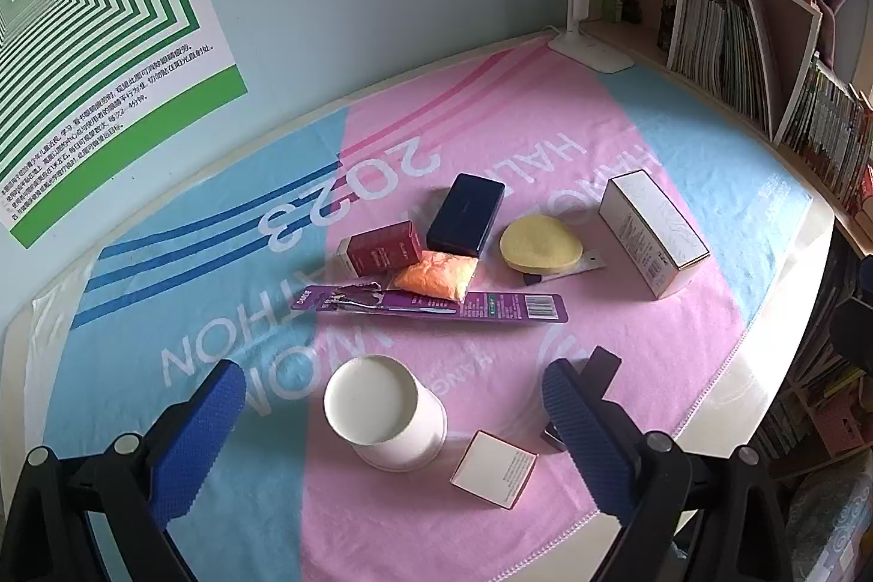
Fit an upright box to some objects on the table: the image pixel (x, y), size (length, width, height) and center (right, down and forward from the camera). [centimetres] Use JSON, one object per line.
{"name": "white paper cup", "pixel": [375, 403], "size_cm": [6.2, 5.4, 8.6], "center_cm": [-2.6, 8.4, 22.2]}
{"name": "small white box", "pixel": [667, 252], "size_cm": [11.1, 5.6, 4.9], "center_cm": [19.9, -4.4, 29.9]}
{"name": "dark red box", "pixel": [396, 246], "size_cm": [7.1, 3.0, 4.4], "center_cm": [-4.9, -3.2, 31.8]}
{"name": "purple toothbrush package", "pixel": [367, 298], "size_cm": [22.4, 3.3, 2.2], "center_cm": [-0.7, 1.0, 30.2]}

